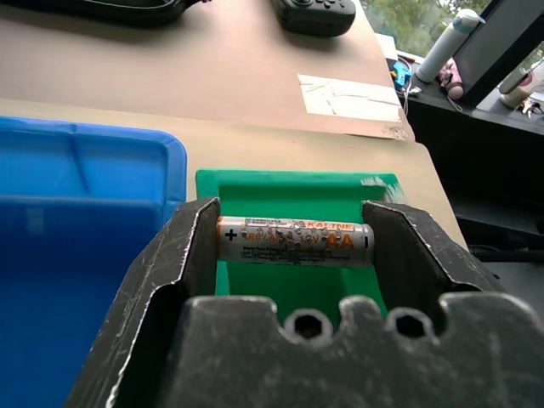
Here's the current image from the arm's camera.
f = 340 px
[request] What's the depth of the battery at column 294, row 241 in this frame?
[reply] Looks like 0.098 m.
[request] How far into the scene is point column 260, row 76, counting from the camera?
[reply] Maybe 0.318 m.
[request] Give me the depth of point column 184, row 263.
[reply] I'd estimate 0.064 m.
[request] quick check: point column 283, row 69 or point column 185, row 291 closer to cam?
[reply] That's point column 185, row 291.
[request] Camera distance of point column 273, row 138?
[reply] Somewhere near 0.267 m.
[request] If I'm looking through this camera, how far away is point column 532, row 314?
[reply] 0.060 m from the camera.
